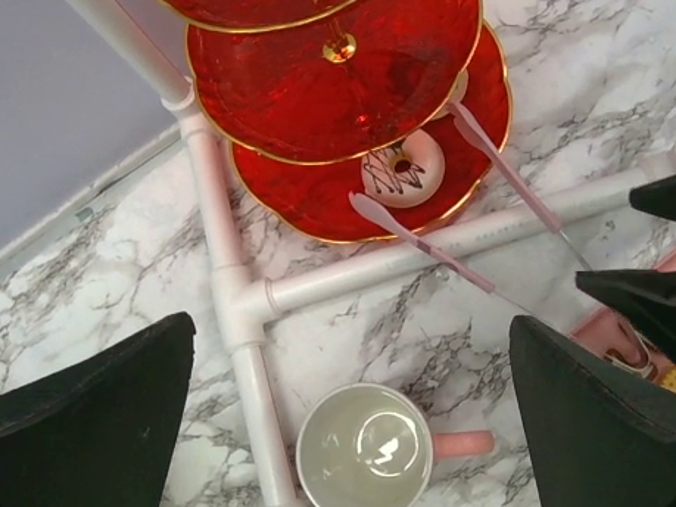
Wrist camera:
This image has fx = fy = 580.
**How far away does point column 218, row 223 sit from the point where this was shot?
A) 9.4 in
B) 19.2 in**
B

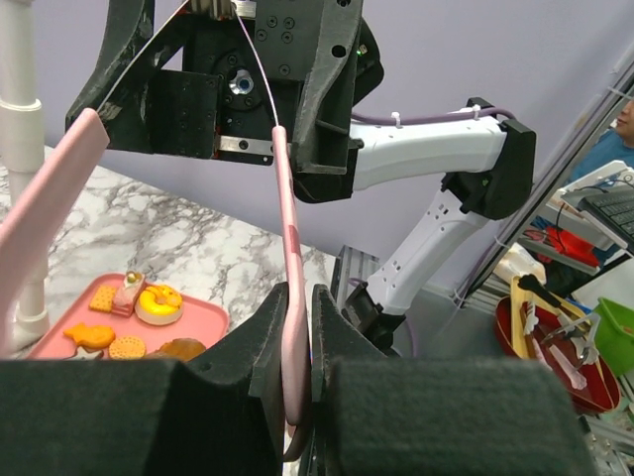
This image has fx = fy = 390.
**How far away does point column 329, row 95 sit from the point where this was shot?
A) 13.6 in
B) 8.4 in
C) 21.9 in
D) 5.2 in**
B

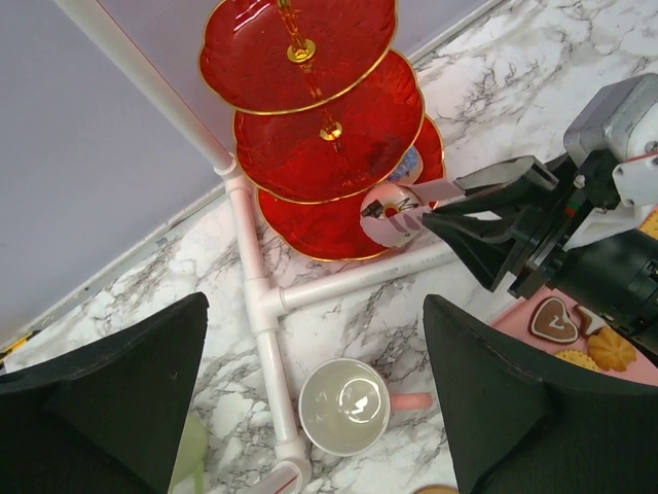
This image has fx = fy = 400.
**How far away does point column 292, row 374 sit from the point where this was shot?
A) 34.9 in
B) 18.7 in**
B

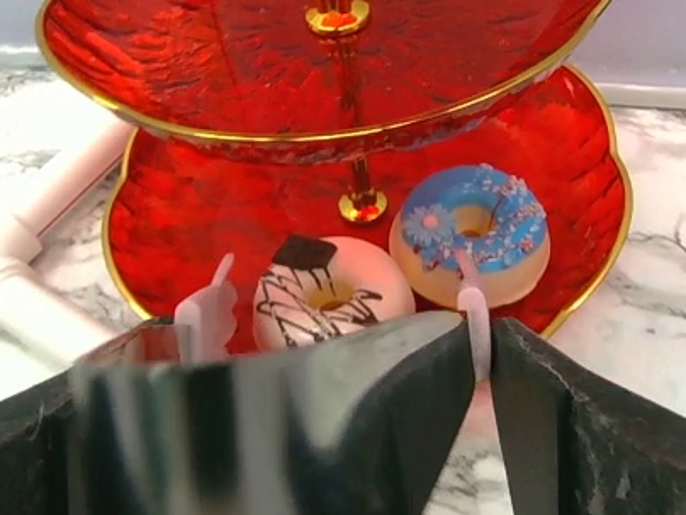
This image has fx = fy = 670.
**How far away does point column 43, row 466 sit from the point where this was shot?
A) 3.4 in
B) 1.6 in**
A

